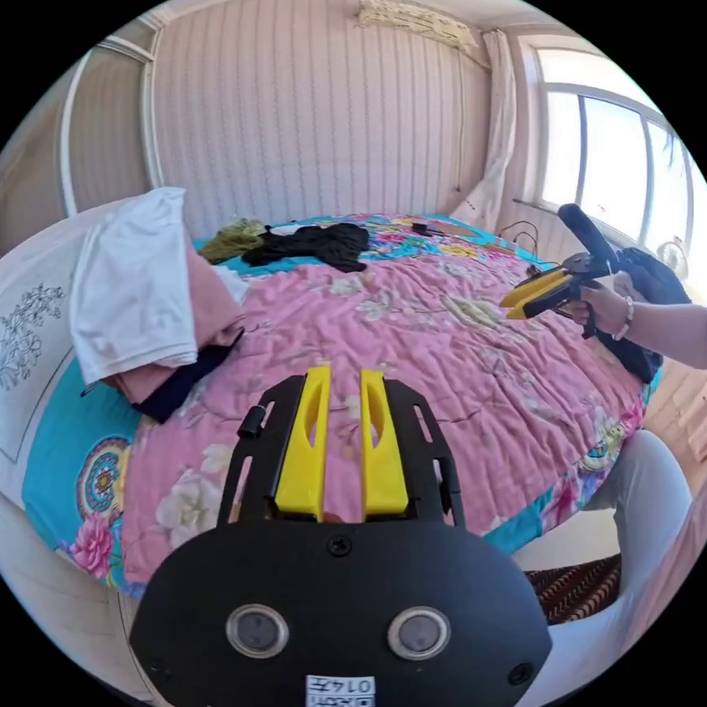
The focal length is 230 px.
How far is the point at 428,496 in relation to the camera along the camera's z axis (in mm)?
60

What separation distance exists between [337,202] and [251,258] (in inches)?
53.57

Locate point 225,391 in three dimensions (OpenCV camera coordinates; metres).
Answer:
(-0.257, 0.074, 0.409)

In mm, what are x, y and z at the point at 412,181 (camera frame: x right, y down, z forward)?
(603, -1738, 1894)

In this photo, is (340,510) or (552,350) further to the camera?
(552,350)

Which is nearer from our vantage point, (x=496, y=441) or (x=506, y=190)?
(x=496, y=441)

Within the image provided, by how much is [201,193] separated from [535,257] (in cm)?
271.3

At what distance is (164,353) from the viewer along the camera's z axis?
0.278m

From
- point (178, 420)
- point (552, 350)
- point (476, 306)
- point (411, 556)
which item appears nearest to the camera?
point (411, 556)

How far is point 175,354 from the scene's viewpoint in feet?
0.955

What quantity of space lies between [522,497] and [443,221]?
89.73 inches

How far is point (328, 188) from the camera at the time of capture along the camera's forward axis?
1.807 metres

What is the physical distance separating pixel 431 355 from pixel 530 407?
0.244 meters

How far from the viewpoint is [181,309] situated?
12.11 inches

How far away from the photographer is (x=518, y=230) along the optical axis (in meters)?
1.851

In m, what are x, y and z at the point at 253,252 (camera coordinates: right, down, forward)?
(-0.508, -0.522, 1.045)

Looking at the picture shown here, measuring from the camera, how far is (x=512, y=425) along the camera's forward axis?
1.146 feet

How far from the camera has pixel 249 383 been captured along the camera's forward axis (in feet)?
1.412

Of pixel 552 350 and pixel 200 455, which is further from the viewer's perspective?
pixel 552 350

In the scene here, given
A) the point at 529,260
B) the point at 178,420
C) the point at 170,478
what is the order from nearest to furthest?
the point at 170,478, the point at 178,420, the point at 529,260

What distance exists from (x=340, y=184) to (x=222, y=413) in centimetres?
222.0

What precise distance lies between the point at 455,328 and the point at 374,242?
2.817 feet

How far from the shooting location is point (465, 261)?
101.3 cm
